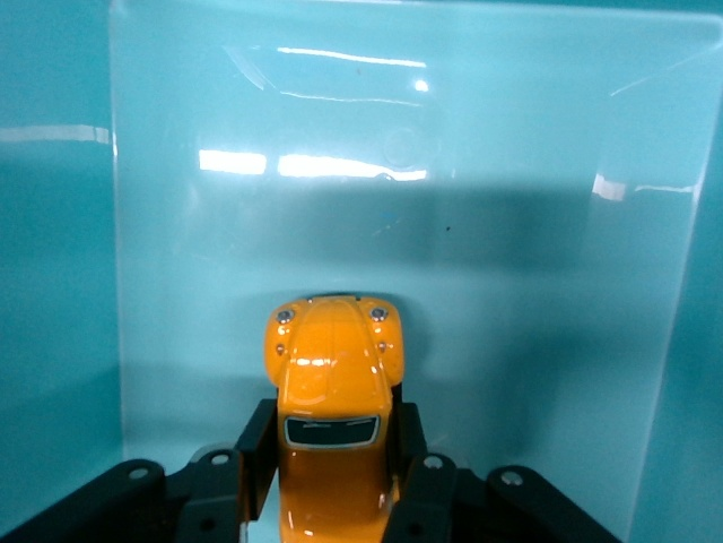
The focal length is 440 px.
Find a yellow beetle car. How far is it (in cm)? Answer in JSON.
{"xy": [334, 347], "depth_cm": 13.9}
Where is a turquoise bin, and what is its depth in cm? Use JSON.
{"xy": [498, 169], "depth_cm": 16.4}
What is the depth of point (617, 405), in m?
0.18
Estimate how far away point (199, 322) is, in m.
0.18
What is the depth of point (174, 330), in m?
0.18
